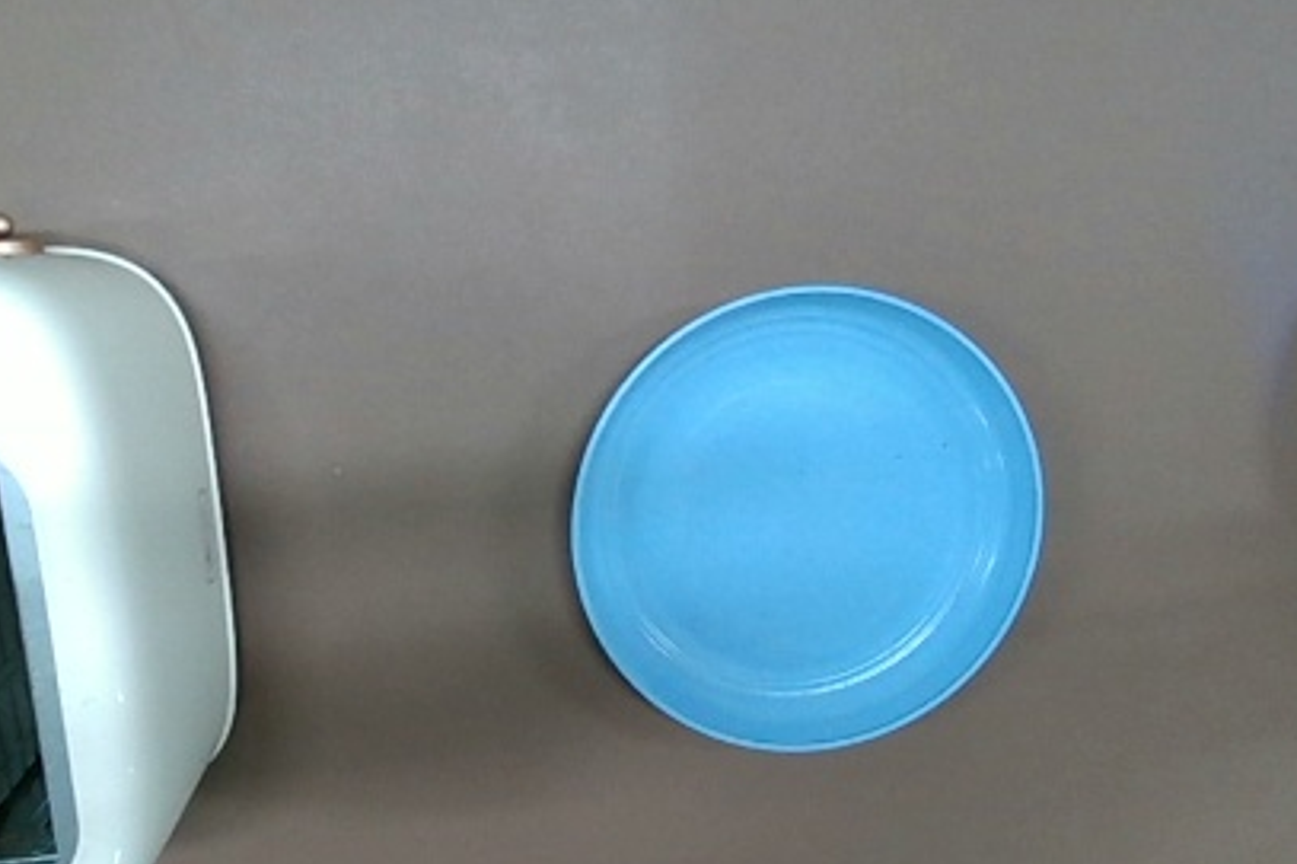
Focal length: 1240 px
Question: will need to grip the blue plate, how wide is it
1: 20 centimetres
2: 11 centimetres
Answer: 1: 20 centimetres

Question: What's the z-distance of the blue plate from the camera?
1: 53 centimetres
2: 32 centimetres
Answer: 1: 53 centimetres

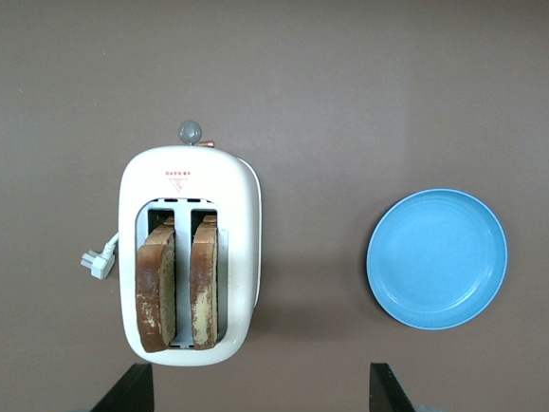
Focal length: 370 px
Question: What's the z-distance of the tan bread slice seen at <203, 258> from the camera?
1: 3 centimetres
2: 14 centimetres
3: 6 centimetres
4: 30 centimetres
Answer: 4: 30 centimetres

